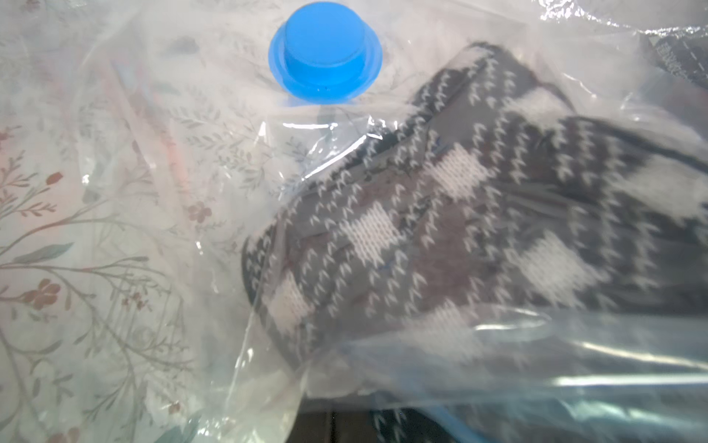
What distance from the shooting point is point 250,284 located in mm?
139

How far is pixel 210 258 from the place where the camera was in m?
0.154

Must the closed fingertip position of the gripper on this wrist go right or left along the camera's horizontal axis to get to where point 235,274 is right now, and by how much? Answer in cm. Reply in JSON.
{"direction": "left", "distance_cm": 6.5}

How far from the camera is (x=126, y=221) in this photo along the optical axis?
15.6 cm

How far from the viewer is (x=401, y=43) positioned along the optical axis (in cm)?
22.1

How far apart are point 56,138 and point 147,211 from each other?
8.3 centimetres

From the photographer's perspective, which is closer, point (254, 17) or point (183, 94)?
point (183, 94)

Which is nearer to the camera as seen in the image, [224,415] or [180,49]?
[224,415]

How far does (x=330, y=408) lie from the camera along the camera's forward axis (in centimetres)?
6.6

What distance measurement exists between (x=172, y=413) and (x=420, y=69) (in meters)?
0.281

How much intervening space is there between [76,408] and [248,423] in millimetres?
89

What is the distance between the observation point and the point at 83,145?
0.167 metres

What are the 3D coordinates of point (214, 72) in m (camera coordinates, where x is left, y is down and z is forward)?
(0.098, -0.106, 0.192)

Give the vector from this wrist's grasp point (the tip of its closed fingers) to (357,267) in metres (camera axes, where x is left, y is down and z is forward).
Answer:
(-0.006, -0.033, 0.001)

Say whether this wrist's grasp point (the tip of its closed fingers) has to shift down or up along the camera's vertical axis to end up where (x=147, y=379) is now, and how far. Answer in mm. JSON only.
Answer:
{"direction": "down", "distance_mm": 31}

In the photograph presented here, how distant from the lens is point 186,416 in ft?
0.426

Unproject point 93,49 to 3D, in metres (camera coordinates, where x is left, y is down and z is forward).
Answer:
(0.189, -0.122, 0.189)

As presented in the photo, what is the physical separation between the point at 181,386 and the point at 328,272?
0.108 metres

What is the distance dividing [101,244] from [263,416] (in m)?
0.136

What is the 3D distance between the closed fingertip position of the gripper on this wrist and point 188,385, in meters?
0.097

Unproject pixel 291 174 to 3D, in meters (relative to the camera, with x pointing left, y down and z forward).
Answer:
(0.035, -0.029, 0.173)

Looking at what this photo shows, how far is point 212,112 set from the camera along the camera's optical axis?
0.597 feet

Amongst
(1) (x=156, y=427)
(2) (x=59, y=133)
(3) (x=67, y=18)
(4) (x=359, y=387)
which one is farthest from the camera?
(3) (x=67, y=18)

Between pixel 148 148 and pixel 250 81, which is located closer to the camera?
pixel 148 148

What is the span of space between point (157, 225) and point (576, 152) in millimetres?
205

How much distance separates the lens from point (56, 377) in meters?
0.130

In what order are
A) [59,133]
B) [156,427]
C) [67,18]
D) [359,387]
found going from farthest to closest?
[67,18]
[59,133]
[156,427]
[359,387]
